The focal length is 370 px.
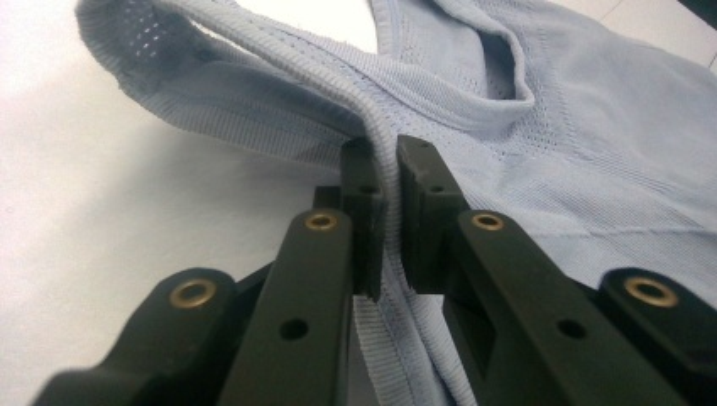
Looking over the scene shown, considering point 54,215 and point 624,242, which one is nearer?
point 54,215

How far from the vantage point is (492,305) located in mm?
64

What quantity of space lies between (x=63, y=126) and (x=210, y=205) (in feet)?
0.19

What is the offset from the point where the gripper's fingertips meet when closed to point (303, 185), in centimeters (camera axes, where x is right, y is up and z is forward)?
(-3.2, 1.5, 3.5)

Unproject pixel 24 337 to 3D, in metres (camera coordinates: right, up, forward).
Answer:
(-0.092, -0.037, 0.101)

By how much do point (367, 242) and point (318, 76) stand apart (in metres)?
0.05

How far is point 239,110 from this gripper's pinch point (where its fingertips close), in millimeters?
61

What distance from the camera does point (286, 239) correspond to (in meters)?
0.07

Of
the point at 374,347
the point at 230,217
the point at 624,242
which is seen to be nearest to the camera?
the point at 374,347

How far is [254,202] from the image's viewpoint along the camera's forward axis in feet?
0.46

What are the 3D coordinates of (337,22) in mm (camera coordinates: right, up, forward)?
(-11, 97, 196)

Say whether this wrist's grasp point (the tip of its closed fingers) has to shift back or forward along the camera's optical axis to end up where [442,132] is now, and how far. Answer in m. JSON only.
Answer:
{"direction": "forward", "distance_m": 0.061}

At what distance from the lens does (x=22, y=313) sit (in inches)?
4.04

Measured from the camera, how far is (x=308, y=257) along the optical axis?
0.225ft

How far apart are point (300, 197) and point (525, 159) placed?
0.12 m

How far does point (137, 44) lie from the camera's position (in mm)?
104

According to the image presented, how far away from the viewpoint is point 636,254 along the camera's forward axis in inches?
7.23

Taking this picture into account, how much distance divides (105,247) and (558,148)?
214 mm

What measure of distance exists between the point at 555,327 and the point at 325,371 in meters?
0.03

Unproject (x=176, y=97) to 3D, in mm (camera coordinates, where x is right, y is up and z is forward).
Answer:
(-56, 33, 113)

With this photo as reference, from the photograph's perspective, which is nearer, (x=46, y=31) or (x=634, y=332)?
(x=634, y=332)

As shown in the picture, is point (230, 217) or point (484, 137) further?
point (484, 137)

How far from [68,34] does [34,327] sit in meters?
0.11

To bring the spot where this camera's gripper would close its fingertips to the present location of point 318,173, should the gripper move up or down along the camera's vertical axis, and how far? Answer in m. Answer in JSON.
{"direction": "up", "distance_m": 0.020}

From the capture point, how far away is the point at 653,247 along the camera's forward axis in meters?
0.19

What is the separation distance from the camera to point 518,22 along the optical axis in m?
0.23

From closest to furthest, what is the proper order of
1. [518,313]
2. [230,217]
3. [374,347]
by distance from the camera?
[518,313] → [374,347] → [230,217]
